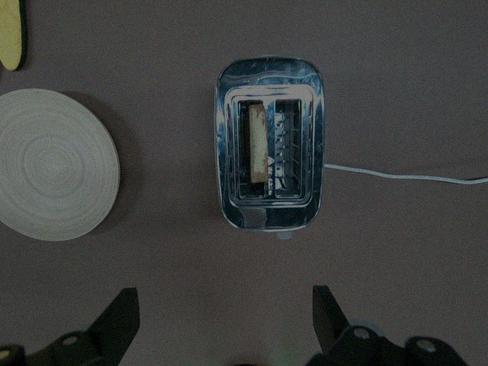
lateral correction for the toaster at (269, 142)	47 mm right
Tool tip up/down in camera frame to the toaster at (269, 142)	up
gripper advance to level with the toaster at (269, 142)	262 mm
